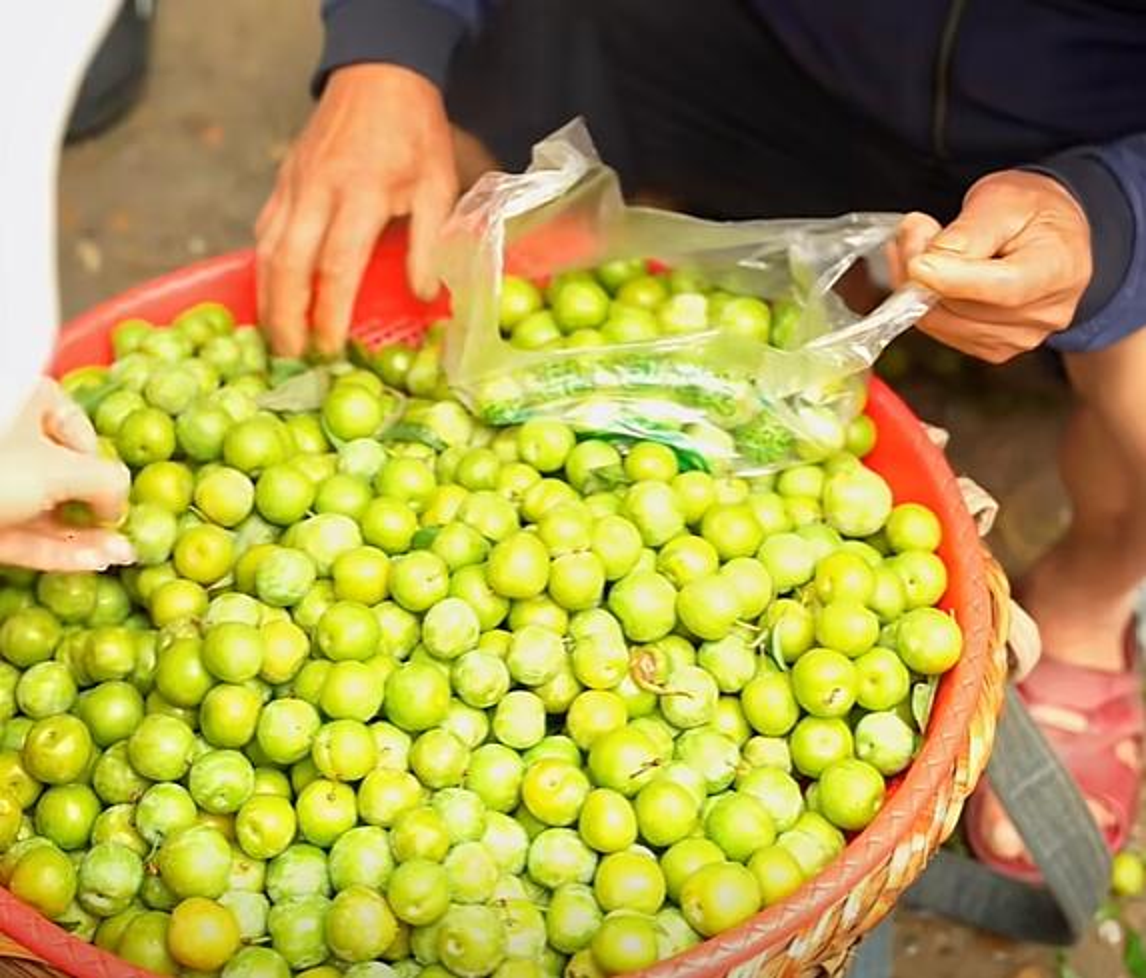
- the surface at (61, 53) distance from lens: 0.91 metres
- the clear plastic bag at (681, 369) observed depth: 1.42 metres
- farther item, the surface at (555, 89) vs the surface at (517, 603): The surface at (555, 89)
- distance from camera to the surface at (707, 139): 1.74 metres
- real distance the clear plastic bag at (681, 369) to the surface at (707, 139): 0.36 metres
